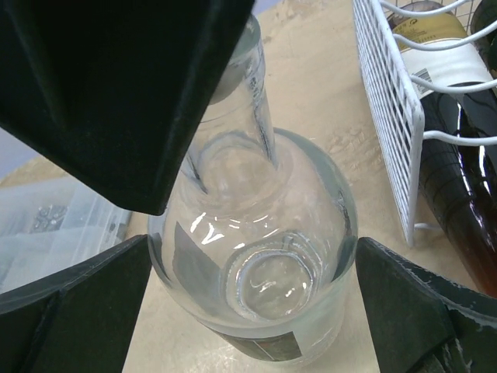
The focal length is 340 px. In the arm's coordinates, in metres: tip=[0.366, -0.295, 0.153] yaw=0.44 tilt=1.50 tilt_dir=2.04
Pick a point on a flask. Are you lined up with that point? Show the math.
Flask: pixel (252, 244)
Where the gripper would land, going straight down: (253, 243)
Offset right in the picture ≈ 0.006 m
Offset up in the picture ≈ -0.009 m
Picture right, in the arm's axes = (cos(yaw), sin(yaw)) = (cos(0.44), sin(0.44)) = (0.905, 0.426)
Picture up, in the arm's axes = (-sin(yaw), cos(yaw)) = (-0.426, 0.905)
Move = offset right · picture right + offset up · picture up = 0.006 · (0.905, 0.426) + (-0.009) · (-0.426, 0.905) = (0.009, -0.006) m
Target = tip + move = (0.366, -0.295) + (0.009, -0.006) = (0.375, -0.301) m
Length of the move = √(0.009² + (-0.006)²) = 0.011 m
Lined up (within 0.02 m)? 0.011 < 0.02, so yes
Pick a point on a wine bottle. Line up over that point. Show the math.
Wine bottle: pixel (477, 186)
Where the gripper would land, going straight down: (253, 243)
Offset right in the picture ≈ 0.118 m
Offset up in the picture ≈ 0.054 m
Picture right, in the arm's axes = (cos(yaw), sin(yaw)) = (cos(0.44), sin(0.44)) = (0.905, 0.426)
Picture up, in the arm's axes = (-sin(yaw), cos(yaw)) = (-0.426, 0.905)
Move = offset right · picture right + offset up · picture up = 0.118 · (0.905, 0.426) + 0.054 · (-0.426, 0.905) = (0.084, 0.099) m
Target = tip + move = (0.366, -0.295) + (0.084, 0.099) = (0.450, -0.196) m
Length of the move = √(0.084² + 0.099²) = 0.130 m
Lined up before the move (within 0.02 m)? 0.130 ≥ 0.02, so no
